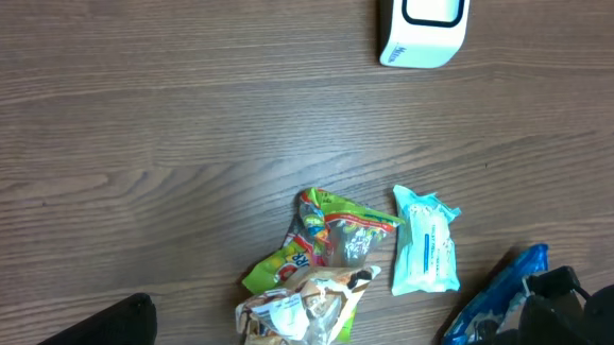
To tow the white scanner further from the centre of the photo, which side of it should the rope be tied to, left or right? Format: JSON Answer: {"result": "right"}
Would you disagree or agree with calling it a mistake to say the white scanner is right of the gripper from the camera's view? Format: JSON Answer: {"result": "disagree"}
